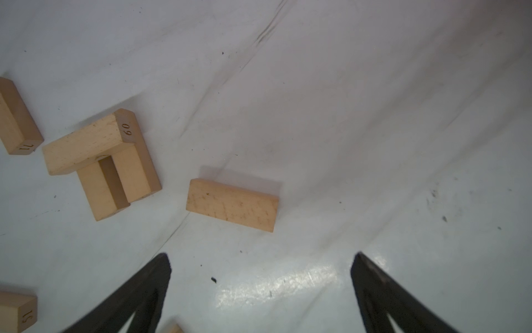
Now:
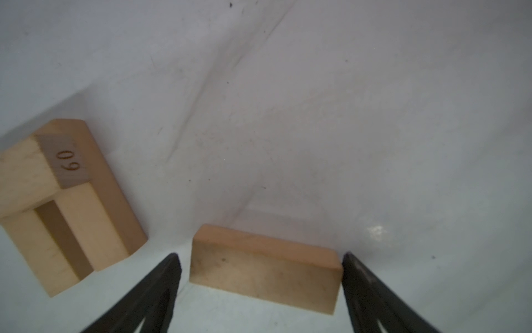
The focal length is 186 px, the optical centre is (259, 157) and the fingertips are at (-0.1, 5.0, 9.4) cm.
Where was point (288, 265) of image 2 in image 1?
[245, 197]
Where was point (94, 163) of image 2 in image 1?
[137, 135]
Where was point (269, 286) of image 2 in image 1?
[233, 212]
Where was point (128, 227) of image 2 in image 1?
[151, 176]
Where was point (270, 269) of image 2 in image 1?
[235, 200]
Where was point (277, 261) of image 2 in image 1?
[239, 194]
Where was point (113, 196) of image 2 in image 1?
[145, 156]
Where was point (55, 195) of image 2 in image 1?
[115, 149]
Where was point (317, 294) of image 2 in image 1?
[263, 217]
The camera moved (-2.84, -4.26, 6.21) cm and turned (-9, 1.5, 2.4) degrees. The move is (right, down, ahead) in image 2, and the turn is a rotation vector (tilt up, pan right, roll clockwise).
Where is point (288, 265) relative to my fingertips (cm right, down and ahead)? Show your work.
Same point in image 1: (245, 197)
Lens distortion: small
Without the rotation = (245, 197) rotated by (9, -1.5, -2.4) degrees = (241, 168)
Disparity in y = 168 − 265 = -97 px
Pixels from centre = 168 − 157 = 11 px
Depth = (focal length × move down − pixels from centre × move ahead) / disparity = (186 × (-4.26) − 11 × 6.21) / (-97) = (-792.36 − 68.31) / (-97) = -860.67 / (-97) = 8.9 cm
Right of the camera ≈ 1.4 cm
Down from the camera ≈ 4.9 cm
From the fingertips = (right, down, depth) − fingertips = (1.4, 4.9, 8.9) − (-0.1, 5.0, 9.4) = (1.5, -0.1, -0.5) cm
Is that point where the fingertips would close? yes
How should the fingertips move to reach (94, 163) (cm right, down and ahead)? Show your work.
Same point in image 1: (137, 135)
Lens distortion: small
Without the rotation = (137, 135) rotated by (9, -1.5, -2.4) degrees = (125, 109)
Disparity in y = 109 − 163 = -54 px
Pixels from centre = 109 − 157 = -48 px
Depth = (focal length × move down − pixels from centre × move ahead) / disparity = (186 × (-4.26) − (-48) × 6.21) / (-54) = (-792.36 − (-298.08)) / (-54) = -494.28 / (-54) = 9.2 cm
Right of the camera = (x − centre x) × depth / focal length = (94 − 259) × 9.2 / 186 = -8.2 cm
Down from the camera = (y − centre y) × depth / focal length = (163 − 157) × 9.2 / 186 = 0.3 cm
From the fingertips = (right, down, depth) − fingertips = (-8.2, 0.3, 9.2) − (-0.1, 5.0, 9.4) = (-8.1, -4.7, -0.2) cm
Is that point where the fingertips would close? no
